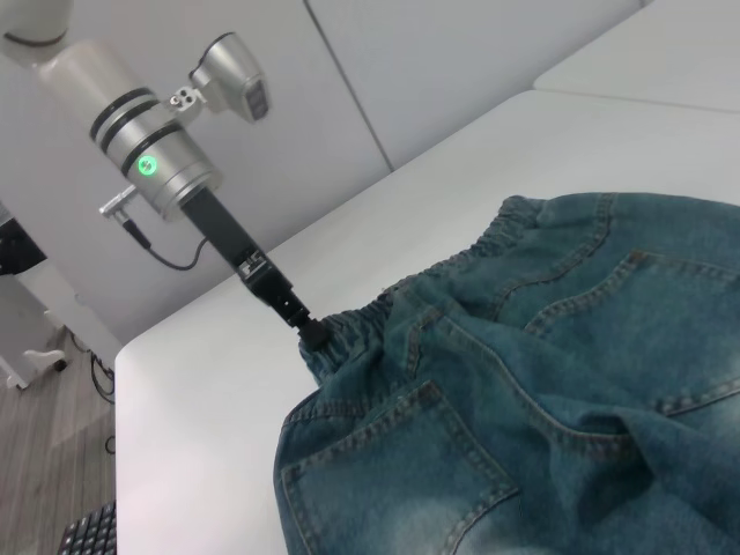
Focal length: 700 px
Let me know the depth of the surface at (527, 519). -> 33.7 cm
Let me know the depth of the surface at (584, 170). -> 61.8 cm
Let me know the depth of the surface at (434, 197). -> 73.3 cm
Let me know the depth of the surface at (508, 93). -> 87.9 cm
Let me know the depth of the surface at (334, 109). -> 80.7 cm
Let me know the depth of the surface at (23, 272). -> 150.9 cm
